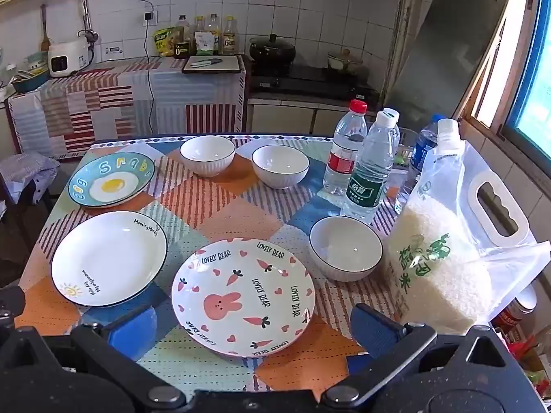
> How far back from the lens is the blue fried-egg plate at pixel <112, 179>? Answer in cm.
approximately 62.2 centimeters
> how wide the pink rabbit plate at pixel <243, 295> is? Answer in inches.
approximately 7.8 inches
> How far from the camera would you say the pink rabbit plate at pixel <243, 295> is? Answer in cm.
approximately 43.8 centimeters
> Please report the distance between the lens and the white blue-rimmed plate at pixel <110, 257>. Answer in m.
approximately 0.471 meters
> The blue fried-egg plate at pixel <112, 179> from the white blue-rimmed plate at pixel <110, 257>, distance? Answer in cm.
approximately 23.6 centimeters
